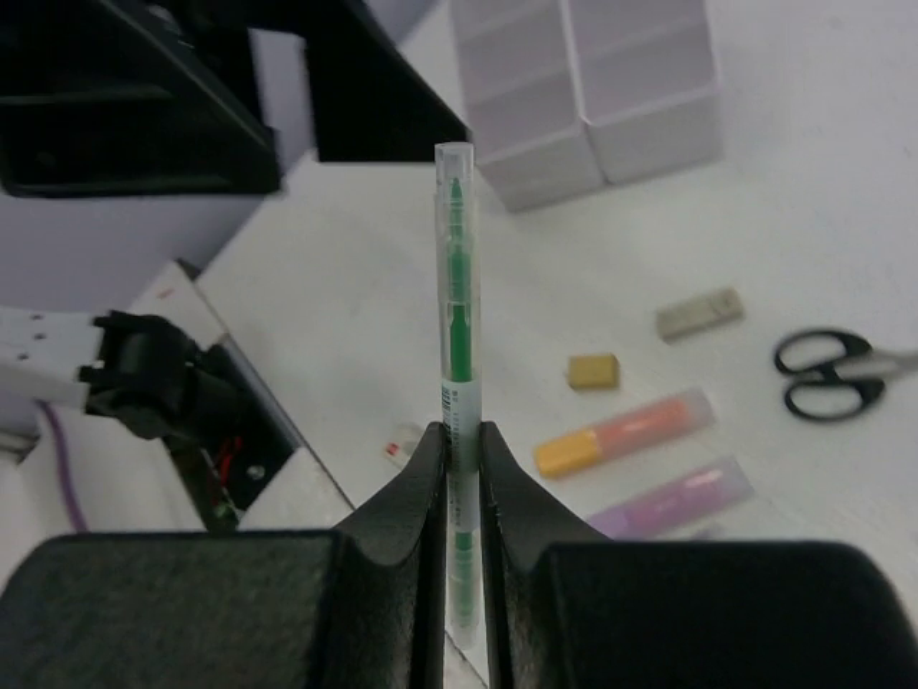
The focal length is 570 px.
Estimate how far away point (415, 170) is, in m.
0.596
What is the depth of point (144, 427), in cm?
46.2
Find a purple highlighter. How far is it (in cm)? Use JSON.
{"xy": [706, 491], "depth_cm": 33.4}
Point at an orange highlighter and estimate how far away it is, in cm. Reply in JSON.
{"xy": [670, 416], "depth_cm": 35.6}
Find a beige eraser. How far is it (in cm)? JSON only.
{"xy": [594, 372], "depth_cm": 39.2}
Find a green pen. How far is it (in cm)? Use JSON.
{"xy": [456, 247], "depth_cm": 11.2}
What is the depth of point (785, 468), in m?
0.325
